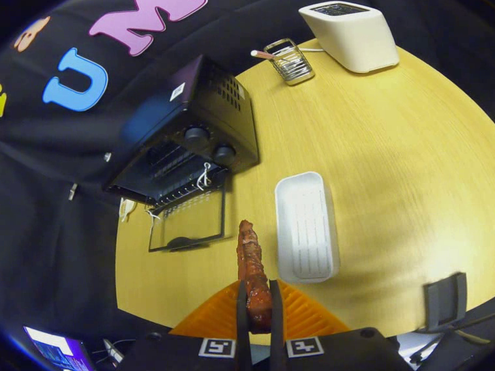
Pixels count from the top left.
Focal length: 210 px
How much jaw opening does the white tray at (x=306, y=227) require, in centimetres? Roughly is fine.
8 cm

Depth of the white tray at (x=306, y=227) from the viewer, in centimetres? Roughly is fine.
29 cm

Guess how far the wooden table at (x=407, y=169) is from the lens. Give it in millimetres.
252 mm

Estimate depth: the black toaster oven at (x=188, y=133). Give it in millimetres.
285 mm

